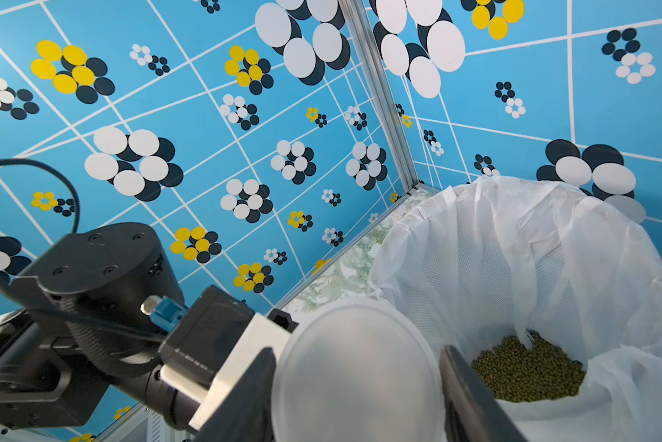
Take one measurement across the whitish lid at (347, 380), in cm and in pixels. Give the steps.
Physical size ≈ 5.0 cm
Edges: (273, 380), (440, 380)
Size in pixels = 440 - 273 = 167 px
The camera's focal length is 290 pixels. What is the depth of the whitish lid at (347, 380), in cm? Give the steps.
Distance = focal length · physical size / size in pixels = 290 · 5.0 / 167 = 8.7 cm
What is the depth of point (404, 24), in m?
0.612
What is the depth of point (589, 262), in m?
0.290
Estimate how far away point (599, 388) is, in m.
0.174
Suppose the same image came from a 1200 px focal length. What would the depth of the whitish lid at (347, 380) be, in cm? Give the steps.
Distance = focal length · physical size / size in pixels = 1200 · 5.0 / 167 = 35.9 cm
